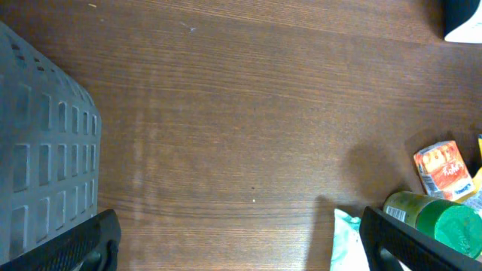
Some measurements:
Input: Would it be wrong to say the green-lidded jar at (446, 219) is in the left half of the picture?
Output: yes
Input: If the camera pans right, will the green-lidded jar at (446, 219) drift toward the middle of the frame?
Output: yes
